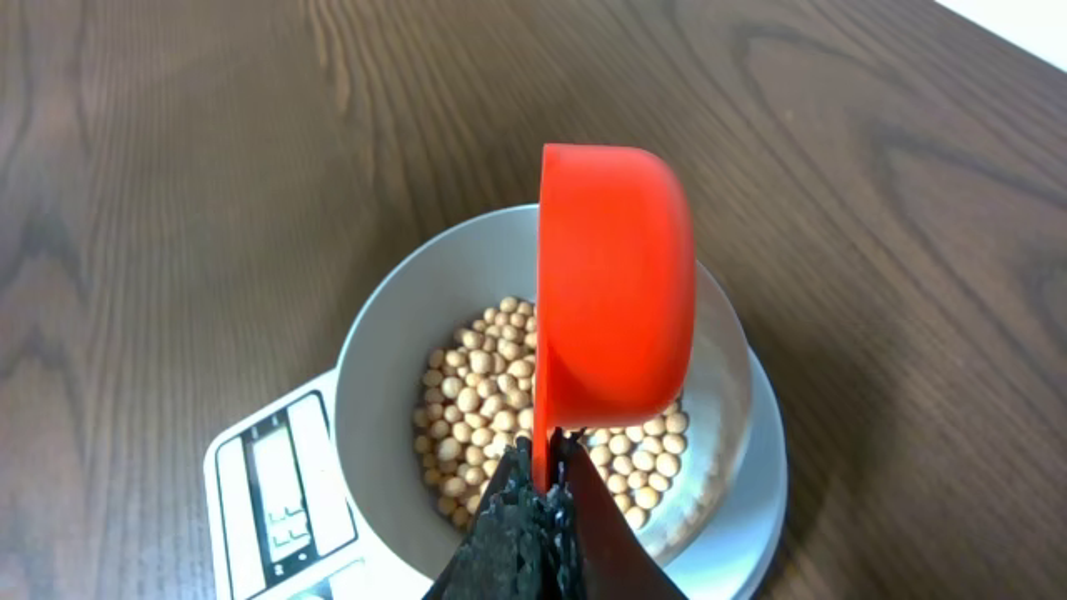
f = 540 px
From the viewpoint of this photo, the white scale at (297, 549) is 204 millimetres away.
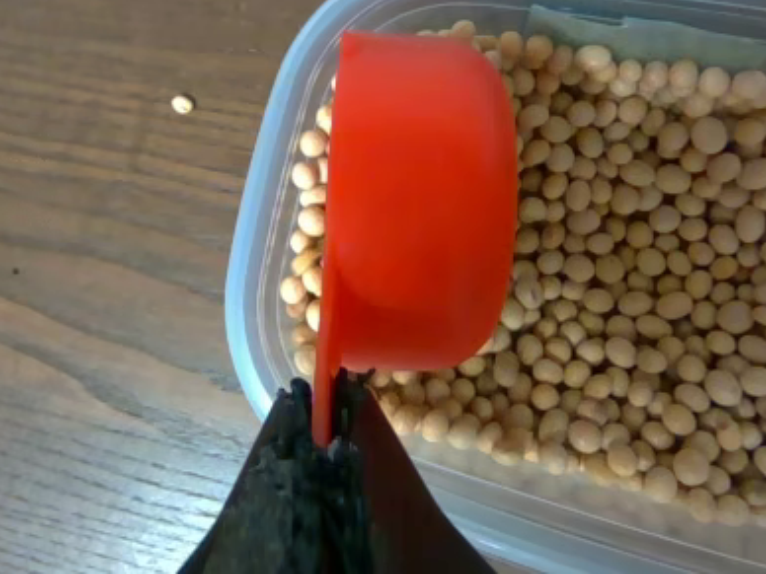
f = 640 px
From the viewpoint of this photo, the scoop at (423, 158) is 93 millimetres away.
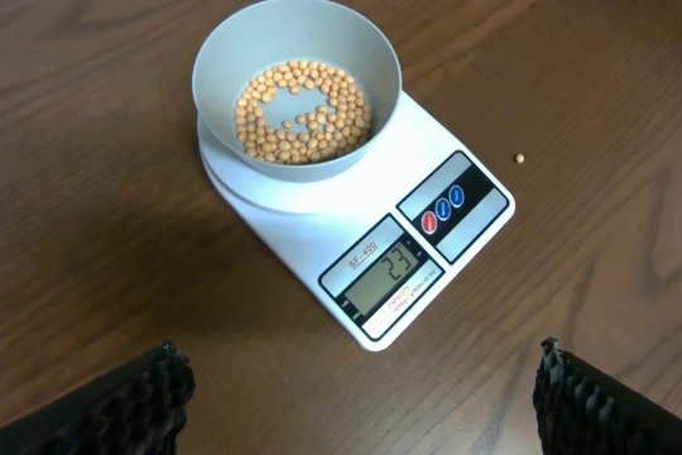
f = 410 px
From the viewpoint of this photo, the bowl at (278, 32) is 269 millimetres away.
